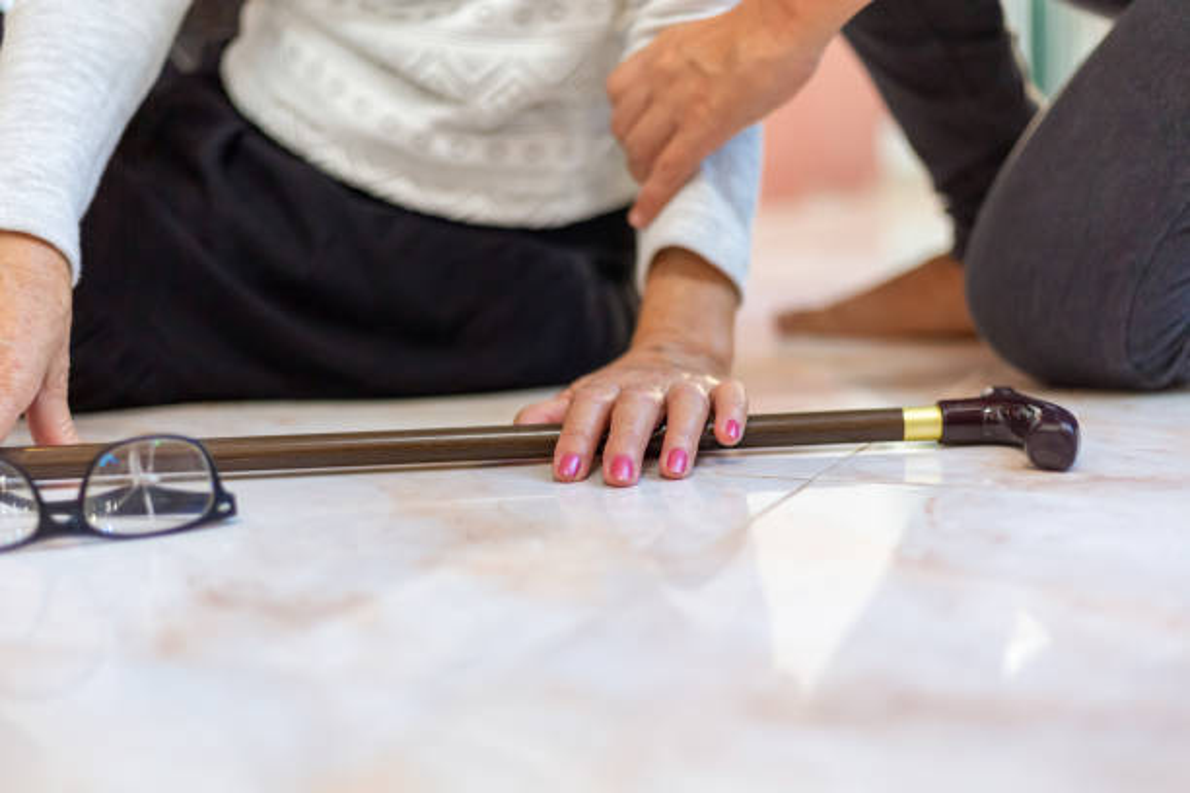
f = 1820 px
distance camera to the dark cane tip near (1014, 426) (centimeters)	122.3
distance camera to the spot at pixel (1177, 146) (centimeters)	129.9
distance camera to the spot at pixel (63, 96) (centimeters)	127.7
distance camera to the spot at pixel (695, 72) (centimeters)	133.4
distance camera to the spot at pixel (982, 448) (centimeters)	125.3
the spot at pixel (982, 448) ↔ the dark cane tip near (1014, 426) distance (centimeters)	3.7
